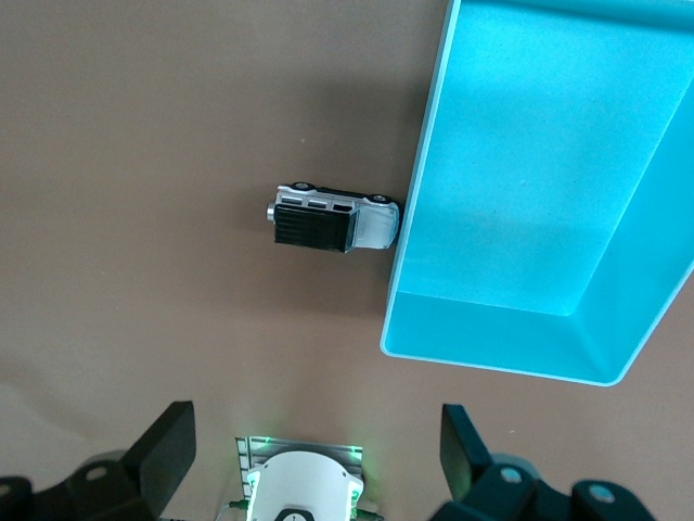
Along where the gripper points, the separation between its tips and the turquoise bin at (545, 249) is 0.29 m.
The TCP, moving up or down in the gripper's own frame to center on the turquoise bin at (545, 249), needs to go 0.04 m up.
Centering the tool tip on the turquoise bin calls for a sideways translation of 0.22 m right.
